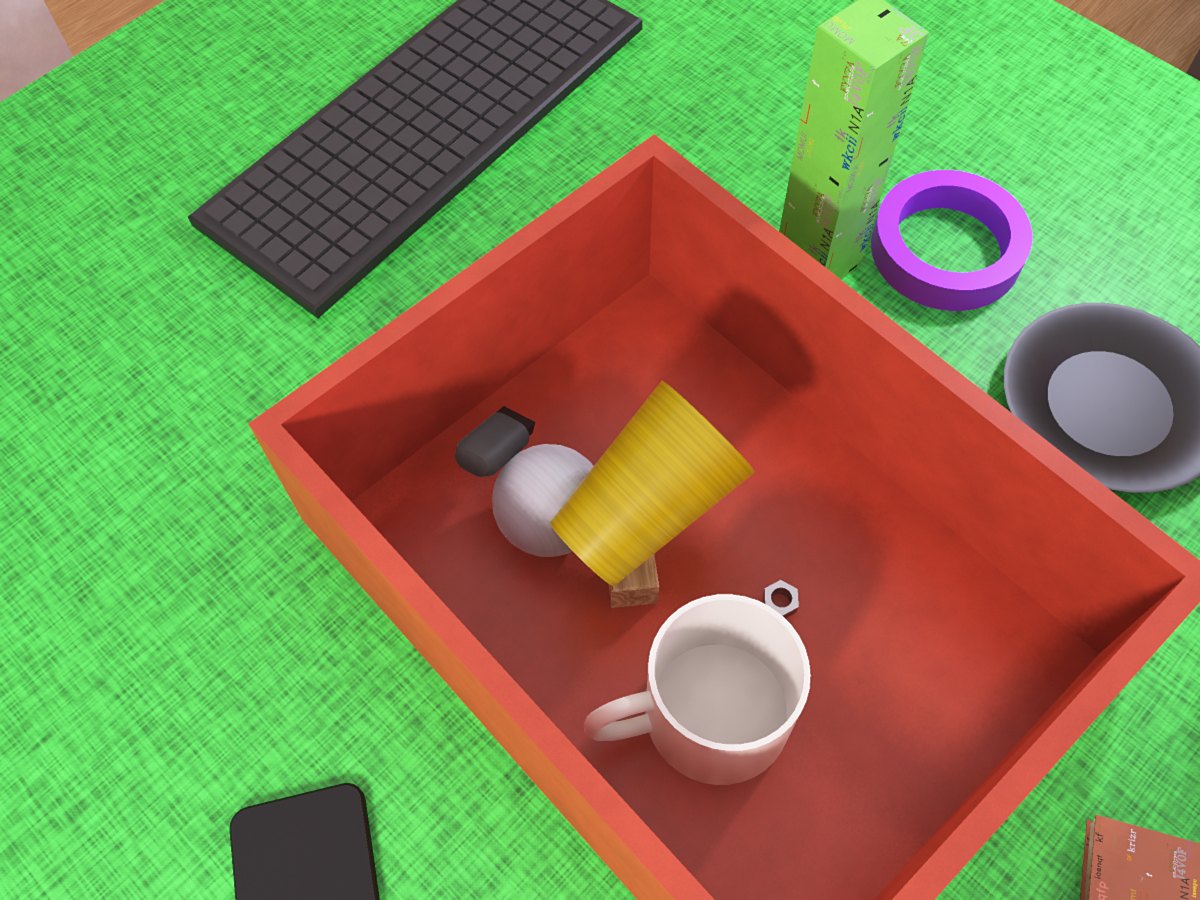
Depth estimate for the plate at (x=1111, y=393), please.
(A) 75.3cm
(B) 143.9cm
A

How much farther from the camera is the keyboard at (x=407, y=140) than the box at (x=850, y=130)?
(A) 8.7cm
(B) 18.6cm
(C) 4.1cm
(D) 39.7cm
B

Checking: how far is the ball at (x=537, y=496) from my camera right now?
(A) 65.3cm
(B) 30.6cm
(C) 14.3cm
(D) 6.7cm
A

whether pixel (x=255, y=166) is farther from the viewer than pixel (x=335, y=396)
(A) Yes
(B) No
A

Which one's nearer, pixel (x=813, y=538) or pixel (x=796, y=13)?
(A) pixel (x=796, y=13)
(B) pixel (x=813, y=538)
B

In this photo, does pixel (x=1109, y=473) lie less than 120cm from the point the shot was taken from?
(A) Yes
(B) No
A

Pixel (x=385, y=666) is how far from the camera?
(A) 67.6cm
(B) 114.7cm
A

